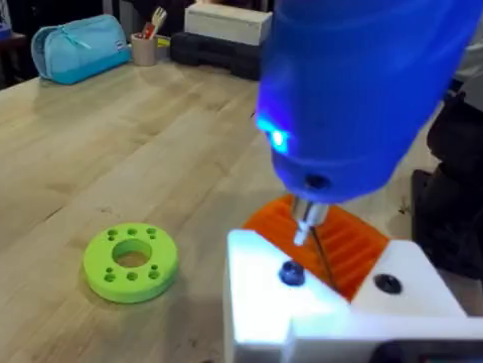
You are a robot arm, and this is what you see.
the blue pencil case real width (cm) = 11.0
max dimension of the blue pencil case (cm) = 19.8
